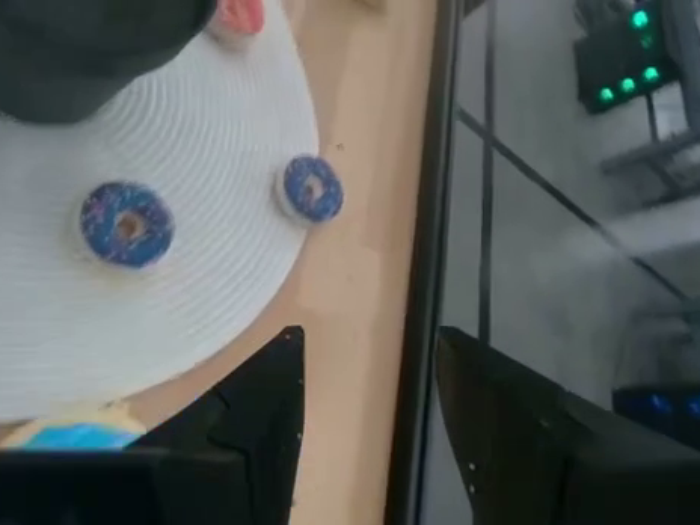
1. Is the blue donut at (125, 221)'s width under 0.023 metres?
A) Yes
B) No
B
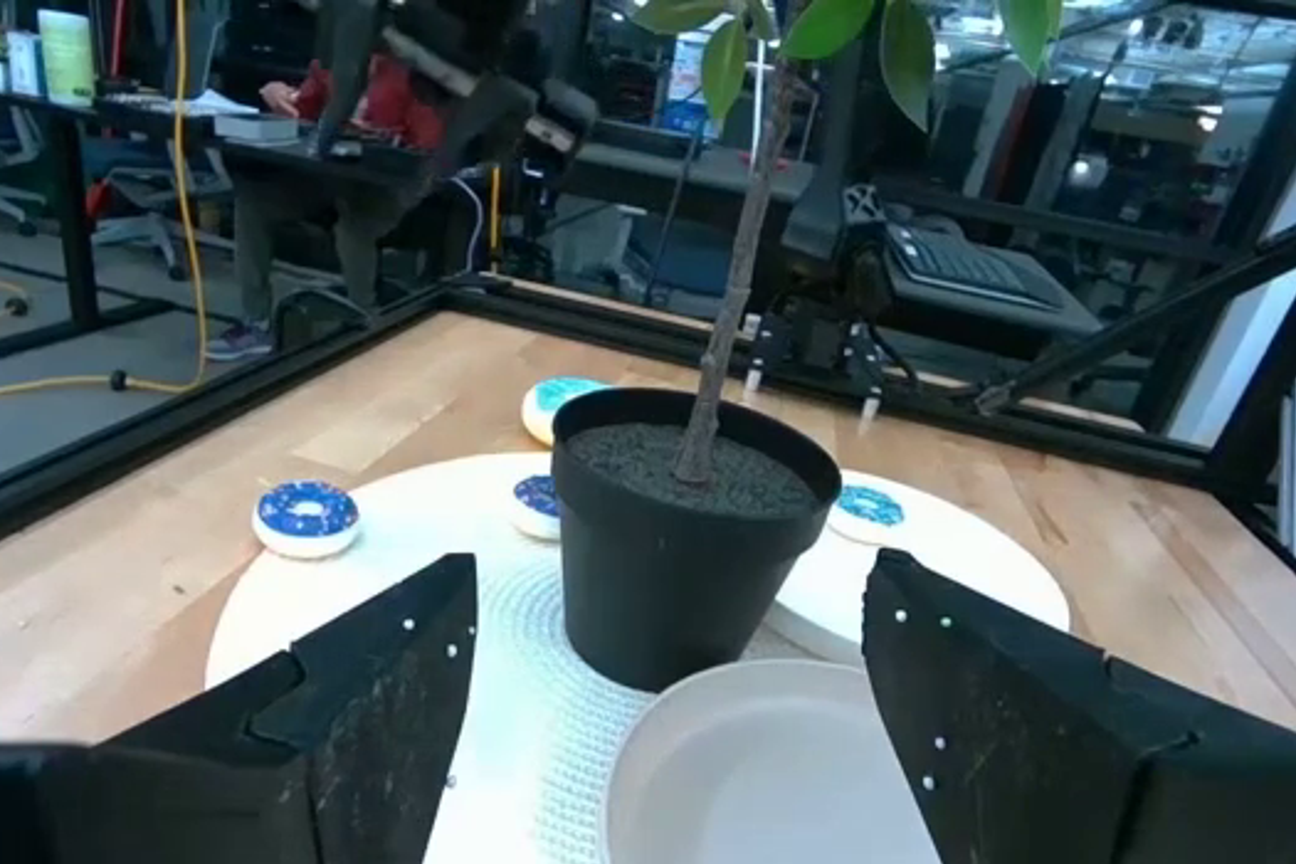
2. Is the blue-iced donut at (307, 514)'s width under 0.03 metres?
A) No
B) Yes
A
